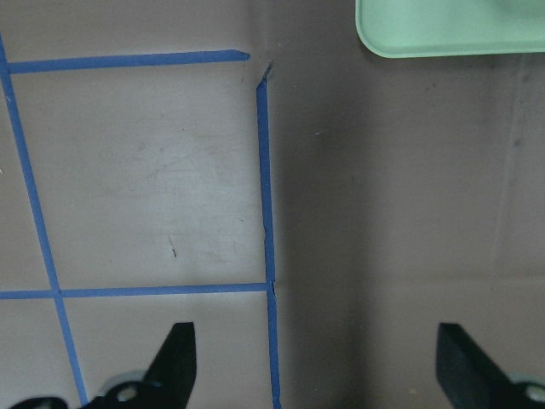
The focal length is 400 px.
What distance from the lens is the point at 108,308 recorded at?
454mm

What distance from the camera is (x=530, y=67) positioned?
367mm

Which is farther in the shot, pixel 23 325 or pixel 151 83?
pixel 23 325

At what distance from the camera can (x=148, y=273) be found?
0.44 m

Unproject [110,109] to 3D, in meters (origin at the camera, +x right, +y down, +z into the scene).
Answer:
(-0.163, -0.091, 0.382)

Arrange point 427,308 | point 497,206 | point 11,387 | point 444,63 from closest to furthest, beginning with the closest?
point 444,63, point 497,206, point 427,308, point 11,387

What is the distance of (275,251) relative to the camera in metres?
0.43

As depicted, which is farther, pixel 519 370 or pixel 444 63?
pixel 519 370

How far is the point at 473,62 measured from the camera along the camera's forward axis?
1.202 feet

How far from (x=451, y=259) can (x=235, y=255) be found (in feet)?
0.77

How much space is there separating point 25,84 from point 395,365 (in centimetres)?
49.8

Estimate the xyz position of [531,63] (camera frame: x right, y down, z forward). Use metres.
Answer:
(0.233, -0.130, 0.366)

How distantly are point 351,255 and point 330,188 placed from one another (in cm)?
7.9

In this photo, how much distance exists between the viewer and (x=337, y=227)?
42.0cm

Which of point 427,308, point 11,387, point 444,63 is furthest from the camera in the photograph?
point 11,387

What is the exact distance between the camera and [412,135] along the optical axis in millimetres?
389

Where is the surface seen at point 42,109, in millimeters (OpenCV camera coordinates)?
(-229, -91, 383)

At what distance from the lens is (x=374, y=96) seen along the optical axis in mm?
377

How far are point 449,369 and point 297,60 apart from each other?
0.31 m

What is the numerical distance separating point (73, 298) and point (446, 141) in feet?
1.43

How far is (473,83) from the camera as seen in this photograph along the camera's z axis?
0.37m

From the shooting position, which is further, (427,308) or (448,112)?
(427,308)

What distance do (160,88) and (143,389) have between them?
0.33m
